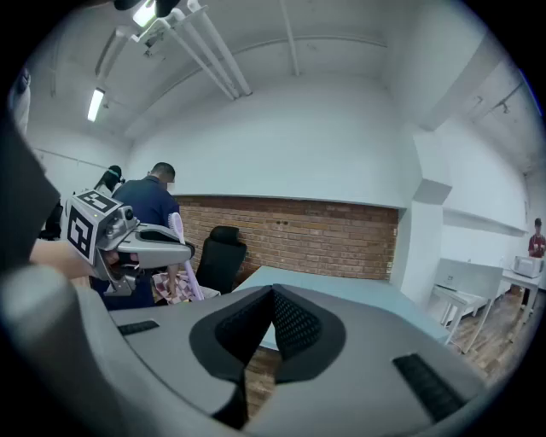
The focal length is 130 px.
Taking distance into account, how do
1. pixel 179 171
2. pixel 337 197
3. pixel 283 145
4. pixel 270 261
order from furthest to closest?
pixel 179 171, pixel 270 261, pixel 283 145, pixel 337 197

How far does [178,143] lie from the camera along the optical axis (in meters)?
1.520

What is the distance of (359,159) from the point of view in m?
0.885

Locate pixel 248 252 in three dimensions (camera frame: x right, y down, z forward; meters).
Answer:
(-0.248, 0.349, 1.263)

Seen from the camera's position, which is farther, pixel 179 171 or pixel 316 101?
pixel 179 171

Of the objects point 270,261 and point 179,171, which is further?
point 179,171

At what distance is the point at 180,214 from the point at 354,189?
81.54 inches

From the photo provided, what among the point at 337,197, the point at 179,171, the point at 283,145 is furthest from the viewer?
the point at 179,171

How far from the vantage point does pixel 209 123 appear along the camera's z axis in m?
1.353

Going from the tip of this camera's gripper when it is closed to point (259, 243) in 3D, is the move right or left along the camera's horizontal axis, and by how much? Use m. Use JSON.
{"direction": "left", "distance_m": 0.124}

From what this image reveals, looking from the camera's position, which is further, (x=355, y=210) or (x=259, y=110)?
(x=259, y=110)

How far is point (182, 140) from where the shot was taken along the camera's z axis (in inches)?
58.79

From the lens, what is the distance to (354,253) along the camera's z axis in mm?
989

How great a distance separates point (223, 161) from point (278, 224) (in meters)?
0.871

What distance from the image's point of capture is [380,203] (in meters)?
0.835

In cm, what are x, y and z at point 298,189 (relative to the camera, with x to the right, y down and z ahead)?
(20.3, -22.7, 102.4)

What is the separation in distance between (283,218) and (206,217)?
92.3 centimetres

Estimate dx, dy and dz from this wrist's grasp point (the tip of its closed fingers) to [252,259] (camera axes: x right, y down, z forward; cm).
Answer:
(-19.6, 37.0, 114.0)

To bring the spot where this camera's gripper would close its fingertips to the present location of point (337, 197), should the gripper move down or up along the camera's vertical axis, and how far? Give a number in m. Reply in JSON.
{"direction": "up", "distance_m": 0.210}

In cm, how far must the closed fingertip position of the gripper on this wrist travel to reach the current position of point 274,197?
102.0

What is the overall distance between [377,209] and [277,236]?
0.937 m

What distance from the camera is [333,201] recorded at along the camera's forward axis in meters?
1.063

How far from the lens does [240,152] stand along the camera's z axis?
119.1 centimetres

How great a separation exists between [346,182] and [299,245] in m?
0.669

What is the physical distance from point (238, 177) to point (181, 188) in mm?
879

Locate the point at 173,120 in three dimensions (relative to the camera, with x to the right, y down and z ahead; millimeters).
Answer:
(-1810, -1764, 1653)

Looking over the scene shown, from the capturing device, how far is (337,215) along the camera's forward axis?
1050 millimetres
